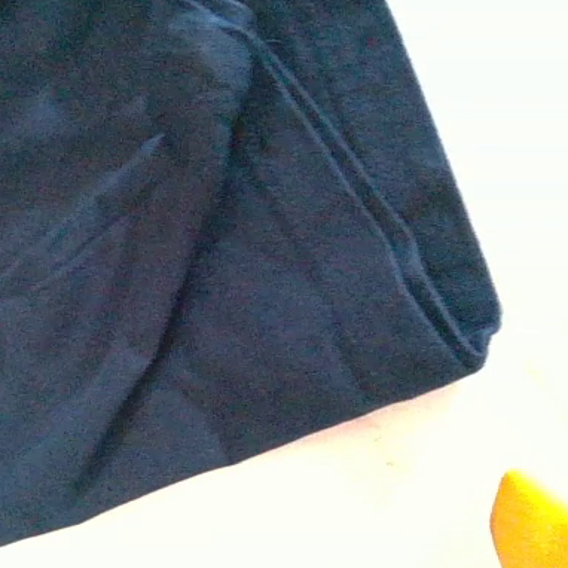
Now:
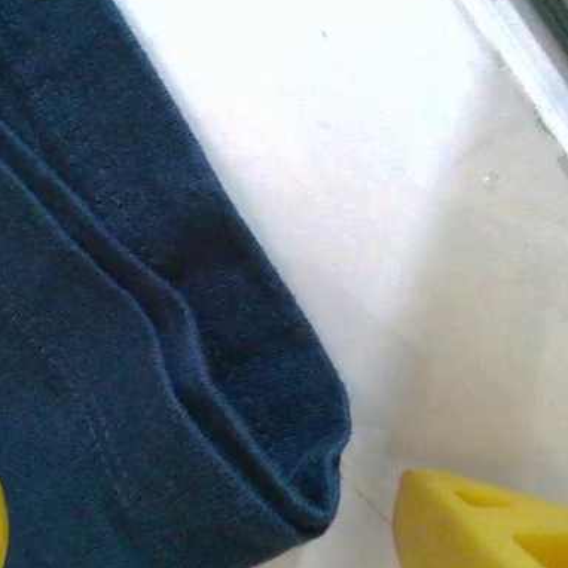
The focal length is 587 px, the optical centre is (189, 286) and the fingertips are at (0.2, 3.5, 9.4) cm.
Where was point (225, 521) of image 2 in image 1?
[418, 351]
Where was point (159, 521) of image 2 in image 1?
[373, 352]
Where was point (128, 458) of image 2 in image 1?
[359, 315]
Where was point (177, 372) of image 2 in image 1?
[404, 267]
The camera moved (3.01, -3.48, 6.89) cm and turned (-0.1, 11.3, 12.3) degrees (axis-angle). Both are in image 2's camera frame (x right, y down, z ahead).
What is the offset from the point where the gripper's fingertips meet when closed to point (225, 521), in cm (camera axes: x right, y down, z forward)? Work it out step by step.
Match in image 1: (418, 351)
Lens distortion: small
Without the rotation = (418, 351) rotated by (0.1, -11.3, -12.3) degrees = (301, 311)
Parallax in y = 311 - 521 = -210 px
Pixels from centre = 311 - 286 = 25 px
Depth = (focal length · move down - pixels from centre · move ahead) / parallax = (587 · (-3.48) - 25 · 6.89) / (-210) = (-2042.76 - 172.25) / (-210) = -2215.01 / (-210) = 10.5 cm
Right of the camera = (x - centre x) · depth / focal length = (225 - 189) · 10.5 / 587 = 0.6 cm
Down from the camera = (y - centre y) · depth / focal length = (521 - 286) · 10.5 / 587 = 4.2 cm
Offset = (right, down, depth) - fingertips = (0.6, 4.2, 10.5) - (0.2, 3.5, 9.4) = (0.4, 0.7, 1.1) cm
Between the fingers? maybe
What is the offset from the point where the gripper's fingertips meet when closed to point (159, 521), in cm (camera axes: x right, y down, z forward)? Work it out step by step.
Match in image 1: (373, 352)
Lens distortion: small
Without the rotation = (373, 352) rotated by (0.1, -11.3, -12.3) degrees = (262, 321)
Parallax in y = 321 - 521 = -200 px
Pixels from centre = 321 - 286 = 35 px
Depth = (focal length · move down - pixels from centre · move ahead) / parallax = (587 · (-3.48) - 35 · 6.89) / (-200) = (-2042.76 - 241.15) / (-200) = -2283.91 / (-200) = 11.4 cm
Right of the camera = (x - centre x) · depth / focal length = (159 - 189) · 11.4 / 587 = -0.6 cm
Down from the camera = (y - centre y) · depth / focal length = (521 - 286) · 11.4 / 587 = 4.6 cm
Offset = (right, down, depth) - fingertips = (-0.6, 4.6, 11.4) - (0.2, 3.5, 9.4) = (-0.8, 1.1, 2.0) cm
Between the fingers? no
